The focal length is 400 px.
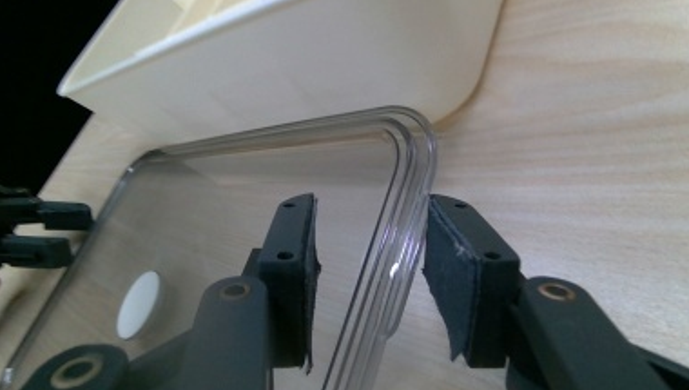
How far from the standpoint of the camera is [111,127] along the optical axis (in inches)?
17.63

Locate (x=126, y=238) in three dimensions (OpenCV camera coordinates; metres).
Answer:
(-0.154, 0.031, 0.273)

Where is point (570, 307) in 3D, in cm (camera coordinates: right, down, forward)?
(3.6, 1.8, 6.3)

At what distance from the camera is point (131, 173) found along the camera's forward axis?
0.33 metres

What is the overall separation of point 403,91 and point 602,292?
0.294 feet

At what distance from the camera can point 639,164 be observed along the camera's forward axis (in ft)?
0.37

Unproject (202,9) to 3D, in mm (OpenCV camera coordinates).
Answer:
(-110, -143, 304)

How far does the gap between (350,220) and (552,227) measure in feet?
0.23

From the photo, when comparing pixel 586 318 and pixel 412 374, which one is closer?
pixel 586 318

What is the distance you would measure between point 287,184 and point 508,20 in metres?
0.12

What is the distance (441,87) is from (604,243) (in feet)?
0.24

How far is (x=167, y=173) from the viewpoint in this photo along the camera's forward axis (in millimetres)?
282

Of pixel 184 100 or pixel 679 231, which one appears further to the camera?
pixel 184 100

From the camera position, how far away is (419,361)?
11.8cm

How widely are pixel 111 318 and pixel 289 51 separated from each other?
0.650 ft

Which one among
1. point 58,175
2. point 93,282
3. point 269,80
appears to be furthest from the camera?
point 58,175

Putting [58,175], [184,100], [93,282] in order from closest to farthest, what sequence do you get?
1. [184,100]
2. [93,282]
3. [58,175]

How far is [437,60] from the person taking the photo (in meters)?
0.14

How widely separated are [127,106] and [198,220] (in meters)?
0.09

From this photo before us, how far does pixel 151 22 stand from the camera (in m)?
0.33

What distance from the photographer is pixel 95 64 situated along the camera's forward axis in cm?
30.0

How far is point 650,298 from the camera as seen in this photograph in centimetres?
9.6

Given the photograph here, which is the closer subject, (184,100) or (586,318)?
(586,318)
